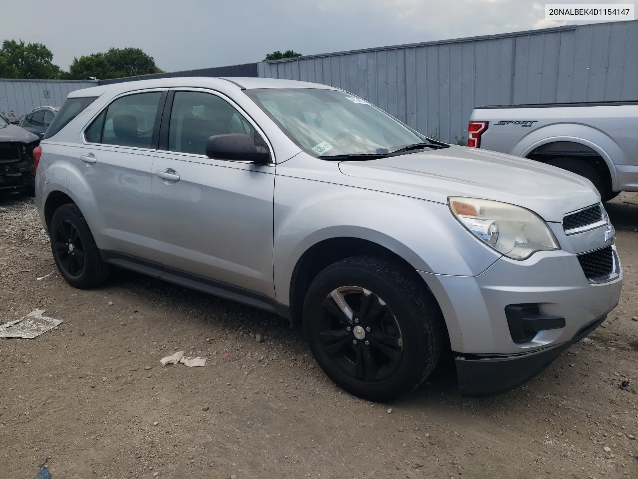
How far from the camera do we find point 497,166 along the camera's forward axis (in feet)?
10.3

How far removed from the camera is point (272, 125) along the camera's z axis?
10.8 ft

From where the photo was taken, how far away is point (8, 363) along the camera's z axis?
354 centimetres

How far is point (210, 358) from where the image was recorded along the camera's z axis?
352 centimetres

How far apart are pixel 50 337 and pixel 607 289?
12.3 ft

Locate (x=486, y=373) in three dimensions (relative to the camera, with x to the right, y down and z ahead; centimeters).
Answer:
(82, 65, 254)

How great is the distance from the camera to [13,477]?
2.44m

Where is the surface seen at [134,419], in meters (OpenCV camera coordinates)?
(-1.00, 0.98, 2.84)

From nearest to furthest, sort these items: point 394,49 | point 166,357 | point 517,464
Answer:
point 517,464 → point 166,357 → point 394,49

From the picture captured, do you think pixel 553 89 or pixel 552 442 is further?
pixel 553 89

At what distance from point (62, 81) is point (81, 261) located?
73.4 feet

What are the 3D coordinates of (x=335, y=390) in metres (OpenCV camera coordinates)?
(0.10, 0.89, 3.09)

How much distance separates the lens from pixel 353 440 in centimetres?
263

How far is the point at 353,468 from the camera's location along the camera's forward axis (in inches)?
95.6

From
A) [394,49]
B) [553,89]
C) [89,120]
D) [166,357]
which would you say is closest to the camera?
[166,357]

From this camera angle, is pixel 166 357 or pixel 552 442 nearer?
pixel 552 442

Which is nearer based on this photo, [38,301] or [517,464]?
[517,464]

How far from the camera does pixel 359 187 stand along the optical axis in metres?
2.83

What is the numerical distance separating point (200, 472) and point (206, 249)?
4.95 feet

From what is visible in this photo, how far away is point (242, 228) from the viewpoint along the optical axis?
3.26 m

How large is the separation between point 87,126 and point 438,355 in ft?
11.6

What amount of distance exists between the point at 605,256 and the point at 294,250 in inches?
66.4

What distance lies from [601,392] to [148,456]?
2.48m
